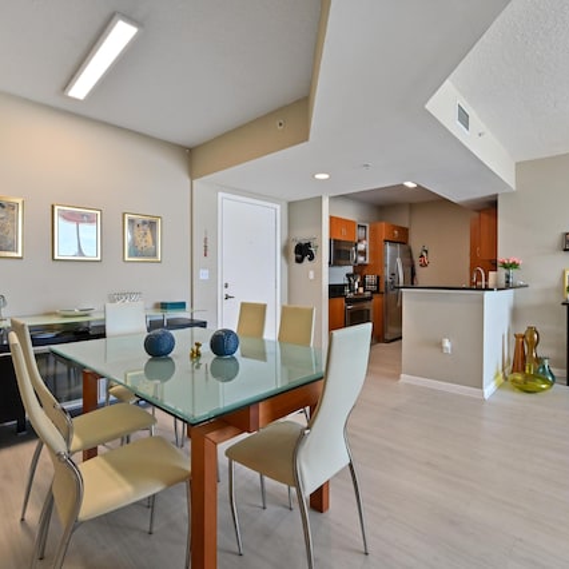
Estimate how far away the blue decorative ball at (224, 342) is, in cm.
197.1
